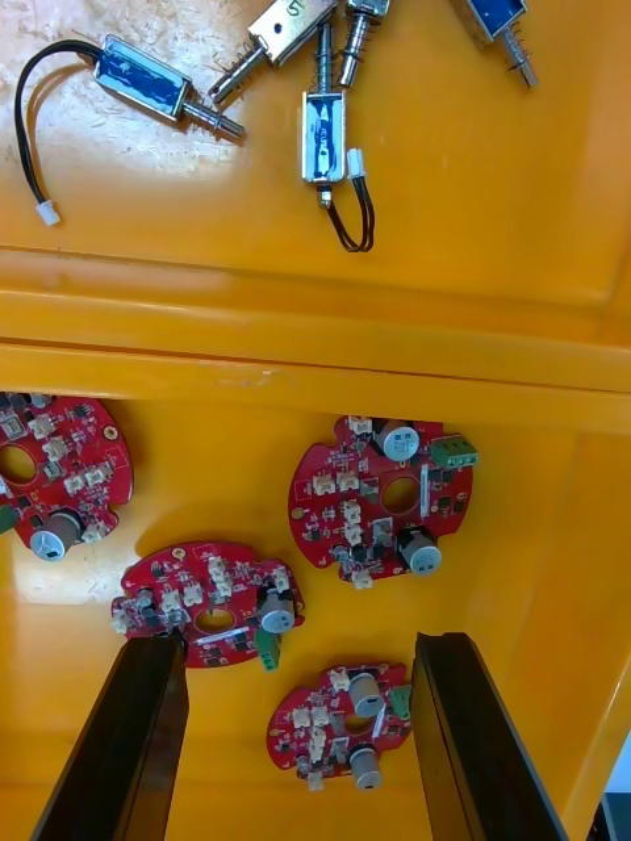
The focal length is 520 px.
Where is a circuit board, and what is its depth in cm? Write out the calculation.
Location: (183, 588)
Opposite edges: (112, 603), (303, 603)
Size in the image = 303 − 112 = 191 px
Actual size ≈ 9.3 cm
Distance from the camera = focal length × actual size ÷ size in the image = 520 × 9.3 ÷ 191 = 25.3 cm
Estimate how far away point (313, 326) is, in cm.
15.7
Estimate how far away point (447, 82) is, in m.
0.193
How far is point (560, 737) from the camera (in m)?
0.252
